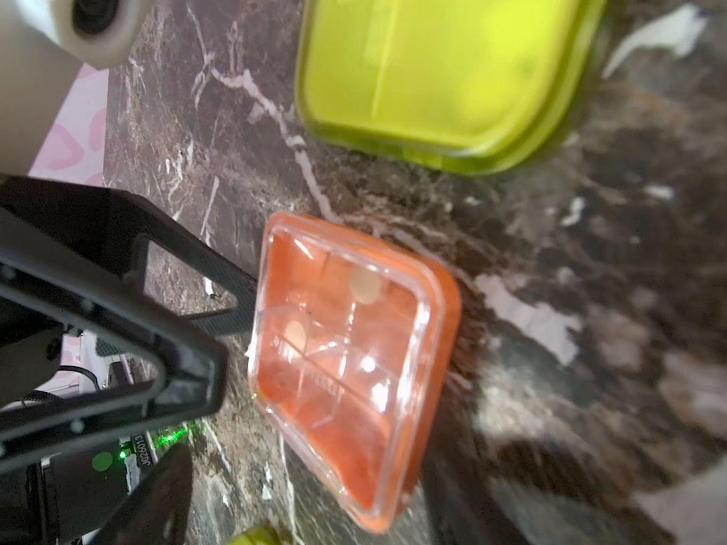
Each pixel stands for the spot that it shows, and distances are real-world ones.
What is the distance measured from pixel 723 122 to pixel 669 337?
0.033 m

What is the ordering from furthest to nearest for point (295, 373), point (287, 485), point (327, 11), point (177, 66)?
point (177, 66) → point (287, 485) → point (295, 373) → point (327, 11)

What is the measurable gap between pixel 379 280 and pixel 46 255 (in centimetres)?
7.3

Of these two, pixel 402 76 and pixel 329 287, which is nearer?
pixel 402 76

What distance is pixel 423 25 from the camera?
0.237ft

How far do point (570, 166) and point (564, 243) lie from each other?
0.046 ft

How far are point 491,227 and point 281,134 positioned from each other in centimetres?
8.9

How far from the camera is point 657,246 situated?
71mm

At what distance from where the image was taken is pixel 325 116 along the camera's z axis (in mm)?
93

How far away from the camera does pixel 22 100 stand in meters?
0.097

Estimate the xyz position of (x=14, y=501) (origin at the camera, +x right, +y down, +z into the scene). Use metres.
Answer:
(-0.258, 0.159, 0.232)

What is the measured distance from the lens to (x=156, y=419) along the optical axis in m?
0.072

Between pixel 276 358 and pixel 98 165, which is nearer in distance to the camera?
pixel 276 358

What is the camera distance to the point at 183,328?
0.238ft

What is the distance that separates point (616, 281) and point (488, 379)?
3.3 centimetres

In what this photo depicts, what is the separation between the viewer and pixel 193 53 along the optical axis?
0.187 meters

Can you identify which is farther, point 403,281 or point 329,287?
point 329,287

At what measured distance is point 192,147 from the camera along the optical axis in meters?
0.195

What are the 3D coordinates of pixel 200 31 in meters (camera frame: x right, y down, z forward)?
(-0.089, -0.122, 0.179)

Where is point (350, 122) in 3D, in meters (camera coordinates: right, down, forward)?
(-0.004, -0.034, 0.087)

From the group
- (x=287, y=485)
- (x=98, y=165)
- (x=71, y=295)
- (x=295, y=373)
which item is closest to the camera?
(x=71, y=295)

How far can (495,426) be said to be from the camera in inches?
3.64
